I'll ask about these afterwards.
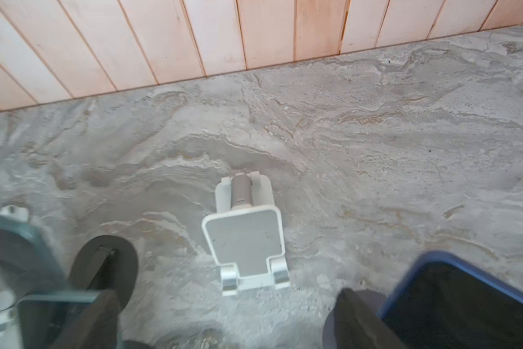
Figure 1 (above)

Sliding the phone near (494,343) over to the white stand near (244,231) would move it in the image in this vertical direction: up.
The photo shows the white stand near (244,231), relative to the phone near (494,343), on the left.
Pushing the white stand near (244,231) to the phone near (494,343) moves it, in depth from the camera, closer
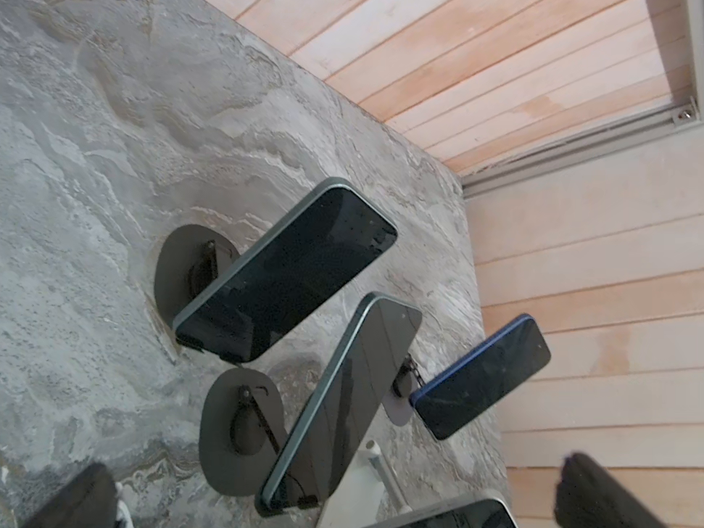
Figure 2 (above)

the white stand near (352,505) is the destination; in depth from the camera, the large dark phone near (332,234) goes farther
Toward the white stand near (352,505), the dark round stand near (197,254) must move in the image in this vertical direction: down.
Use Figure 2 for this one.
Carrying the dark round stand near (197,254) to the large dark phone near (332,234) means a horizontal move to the right in the frame.
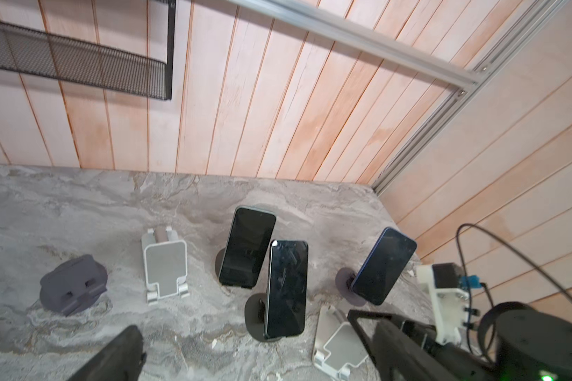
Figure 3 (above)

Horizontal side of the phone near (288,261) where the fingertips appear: left
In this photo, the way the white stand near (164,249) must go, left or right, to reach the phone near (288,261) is right.
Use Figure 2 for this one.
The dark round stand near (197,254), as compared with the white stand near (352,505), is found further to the left in the image.
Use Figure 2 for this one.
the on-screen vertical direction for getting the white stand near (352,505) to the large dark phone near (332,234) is up
